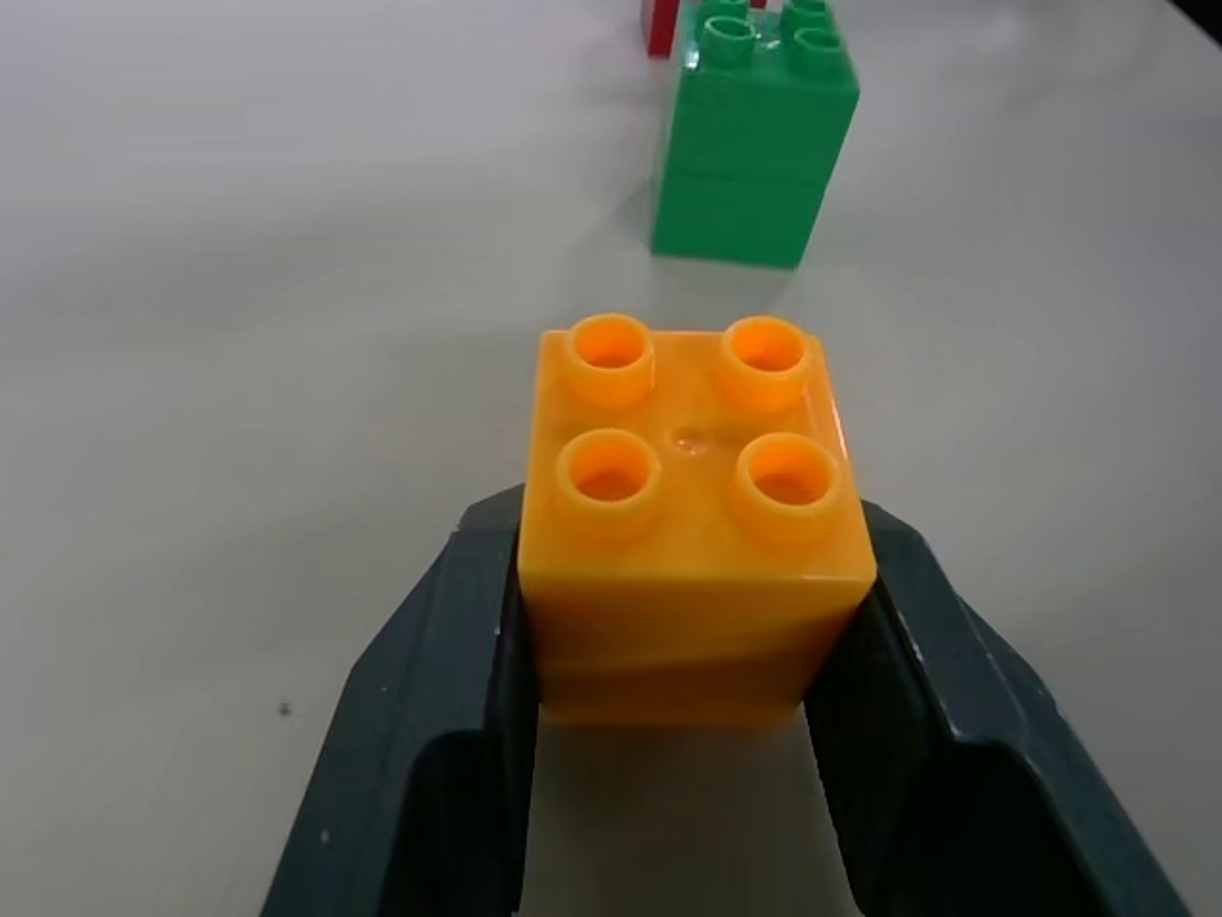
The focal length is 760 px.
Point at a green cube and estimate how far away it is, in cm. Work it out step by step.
Pixel: (755, 132)
Edge pixels: (671, 120), (843, 140)
Size in pixels = √((843 - 671)² + (140 - 120)²) = 173 px
True size ≈ 3.2 cm
Depth = focal length · true size / size in pixels = 760 · 3.2 / 173 = 14.1 cm
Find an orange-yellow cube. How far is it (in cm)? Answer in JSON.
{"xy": [692, 526], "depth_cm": 7.0}
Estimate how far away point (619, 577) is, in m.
0.066
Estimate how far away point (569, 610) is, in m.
0.070
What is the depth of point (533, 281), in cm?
15.3
